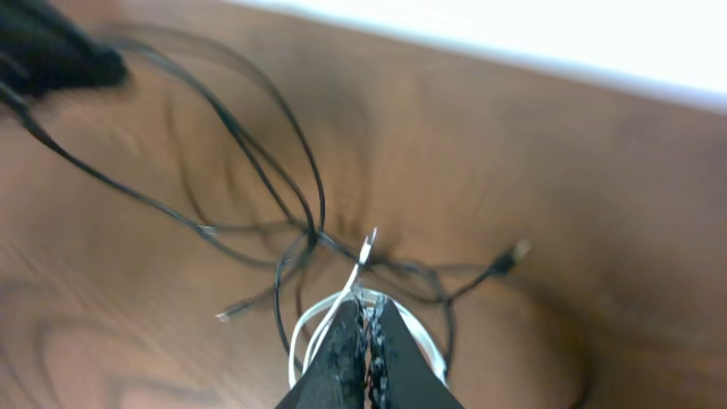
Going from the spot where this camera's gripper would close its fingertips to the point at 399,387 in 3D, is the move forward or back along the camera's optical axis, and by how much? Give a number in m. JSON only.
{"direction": "back", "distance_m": 0.037}

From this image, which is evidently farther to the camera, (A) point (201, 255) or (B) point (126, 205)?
(B) point (126, 205)

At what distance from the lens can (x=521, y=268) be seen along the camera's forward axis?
1.166 ft

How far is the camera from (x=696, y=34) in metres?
0.40

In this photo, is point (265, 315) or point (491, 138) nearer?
point (265, 315)

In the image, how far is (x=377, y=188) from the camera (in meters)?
0.42

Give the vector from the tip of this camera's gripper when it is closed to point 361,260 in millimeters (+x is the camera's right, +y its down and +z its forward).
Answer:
(2, 24, 281)

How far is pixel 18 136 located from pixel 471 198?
2.046ft

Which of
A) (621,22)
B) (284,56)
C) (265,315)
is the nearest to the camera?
(265,315)

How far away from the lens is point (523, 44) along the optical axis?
496mm

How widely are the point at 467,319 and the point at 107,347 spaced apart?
345 millimetres

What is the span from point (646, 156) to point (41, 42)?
0.54m

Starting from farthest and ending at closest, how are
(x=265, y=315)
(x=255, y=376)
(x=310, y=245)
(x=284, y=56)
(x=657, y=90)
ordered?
(x=284, y=56), (x=657, y=90), (x=310, y=245), (x=265, y=315), (x=255, y=376)

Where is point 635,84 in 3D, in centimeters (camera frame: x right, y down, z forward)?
(35.0, -15.0, 46.4)

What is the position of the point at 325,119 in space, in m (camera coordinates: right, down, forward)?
(-0.045, -0.108, 0.480)

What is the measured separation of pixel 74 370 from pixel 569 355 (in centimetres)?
45.2

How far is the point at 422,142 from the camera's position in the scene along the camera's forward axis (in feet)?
1.47

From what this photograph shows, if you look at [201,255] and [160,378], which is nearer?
[160,378]

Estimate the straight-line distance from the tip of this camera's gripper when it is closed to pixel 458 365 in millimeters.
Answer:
261

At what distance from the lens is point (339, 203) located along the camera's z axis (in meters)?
0.41

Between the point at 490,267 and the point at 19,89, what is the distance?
383mm

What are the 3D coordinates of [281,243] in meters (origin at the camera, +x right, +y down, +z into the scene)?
(-0.084, 0.044, 0.394)

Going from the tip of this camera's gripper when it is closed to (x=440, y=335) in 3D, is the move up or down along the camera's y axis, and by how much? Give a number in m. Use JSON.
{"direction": "down", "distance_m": 0.085}

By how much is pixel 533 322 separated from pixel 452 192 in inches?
5.96

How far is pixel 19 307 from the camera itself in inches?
15.13

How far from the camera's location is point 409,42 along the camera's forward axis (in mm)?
545

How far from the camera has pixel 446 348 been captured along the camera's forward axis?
0.33m
